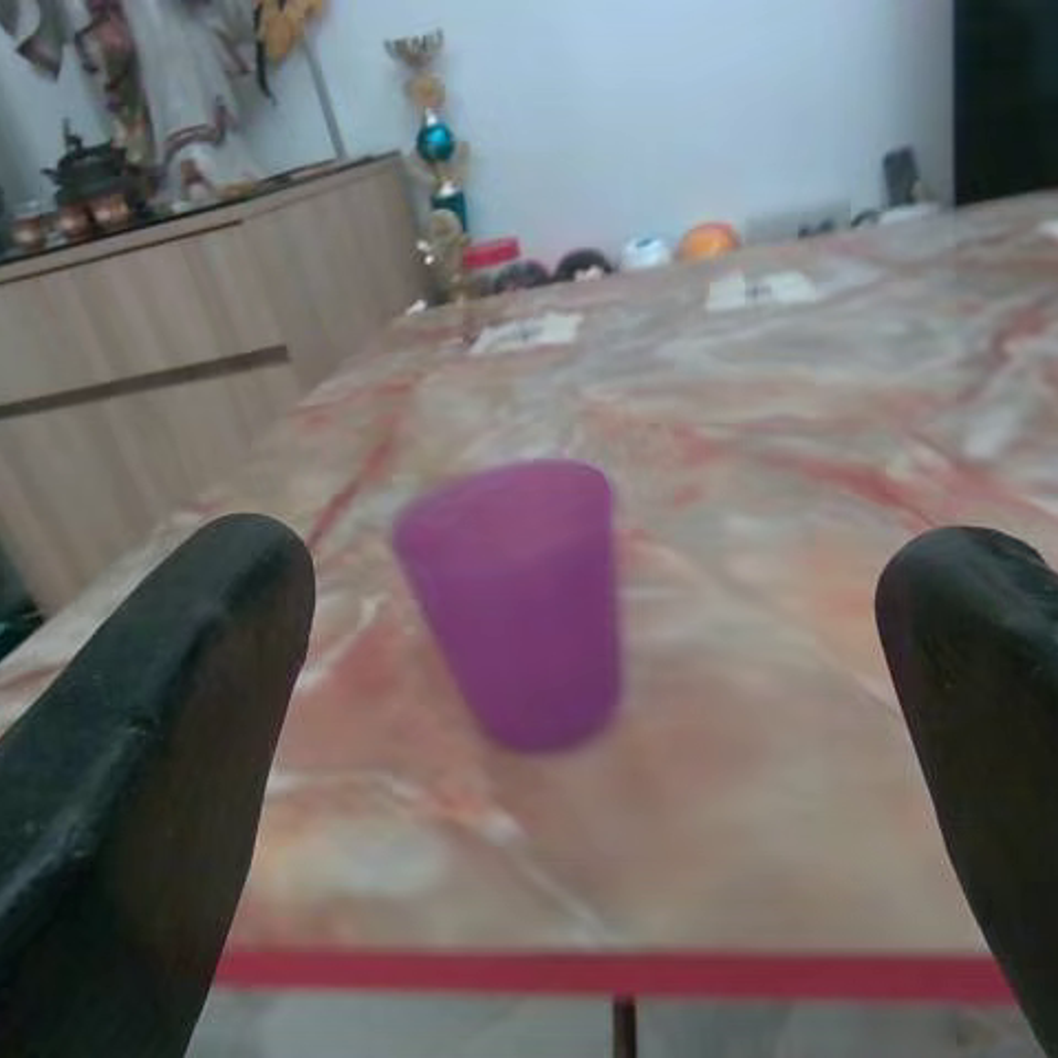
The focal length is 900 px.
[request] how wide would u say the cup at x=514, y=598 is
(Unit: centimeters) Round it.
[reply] 6 centimeters
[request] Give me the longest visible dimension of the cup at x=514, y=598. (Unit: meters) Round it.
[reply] 0.09 meters
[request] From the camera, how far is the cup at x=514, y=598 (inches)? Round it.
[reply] 10 inches
